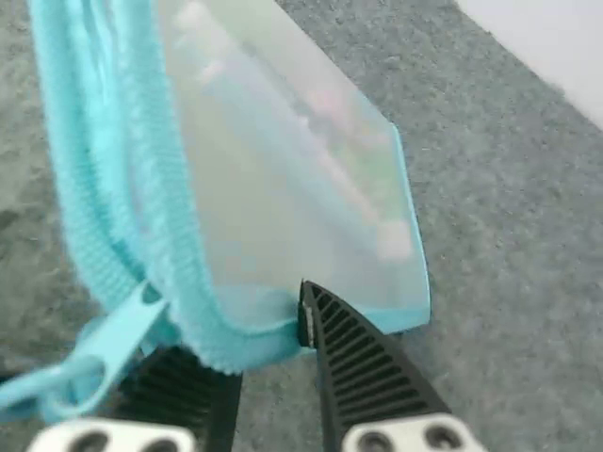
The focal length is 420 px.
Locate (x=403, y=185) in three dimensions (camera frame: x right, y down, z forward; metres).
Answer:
(0.064, -0.028, 0.292)

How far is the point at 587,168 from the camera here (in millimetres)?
368

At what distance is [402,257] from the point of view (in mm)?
258

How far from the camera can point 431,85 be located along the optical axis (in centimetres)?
34.2

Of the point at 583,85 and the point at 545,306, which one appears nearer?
the point at 545,306

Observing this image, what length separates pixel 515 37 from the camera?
15.28 inches

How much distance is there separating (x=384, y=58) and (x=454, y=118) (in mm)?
72

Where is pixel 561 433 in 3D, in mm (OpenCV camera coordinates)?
(154, 128, 261)

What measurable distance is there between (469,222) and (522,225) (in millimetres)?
47

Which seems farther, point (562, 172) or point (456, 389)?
point (562, 172)

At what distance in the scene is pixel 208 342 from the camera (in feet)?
0.31

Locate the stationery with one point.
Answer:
(320, 152)

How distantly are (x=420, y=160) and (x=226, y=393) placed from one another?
252mm

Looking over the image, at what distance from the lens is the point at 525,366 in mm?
271

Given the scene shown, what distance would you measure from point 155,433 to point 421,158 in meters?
0.27

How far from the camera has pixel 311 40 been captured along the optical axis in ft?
1.01

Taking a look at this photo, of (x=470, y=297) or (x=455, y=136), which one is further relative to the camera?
(x=455, y=136)

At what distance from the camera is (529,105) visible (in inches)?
14.69
